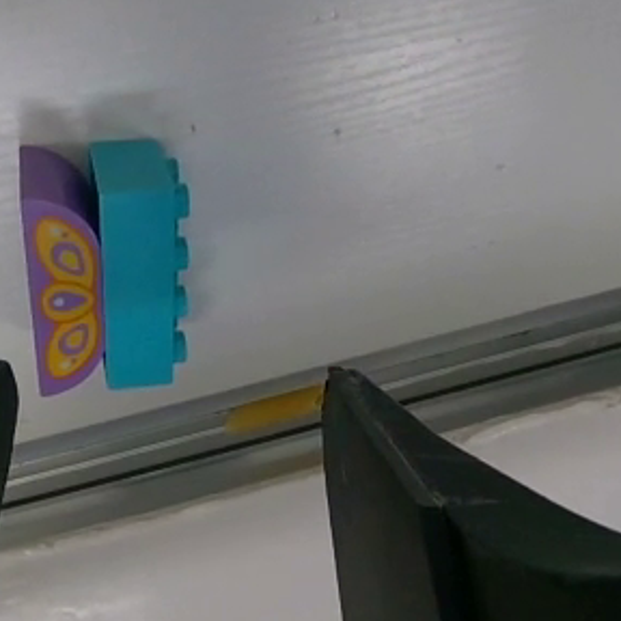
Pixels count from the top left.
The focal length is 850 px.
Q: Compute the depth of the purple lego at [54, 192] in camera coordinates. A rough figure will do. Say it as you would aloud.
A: Two hundred fourteen millimetres.
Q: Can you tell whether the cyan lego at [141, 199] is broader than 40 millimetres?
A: No.
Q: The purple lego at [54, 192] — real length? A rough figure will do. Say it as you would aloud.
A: Sixty-five millimetres.
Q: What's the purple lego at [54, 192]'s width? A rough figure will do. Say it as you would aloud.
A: Eighteen millimetres.
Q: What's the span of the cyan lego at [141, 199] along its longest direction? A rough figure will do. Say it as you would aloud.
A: Sixty-nine millimetres.
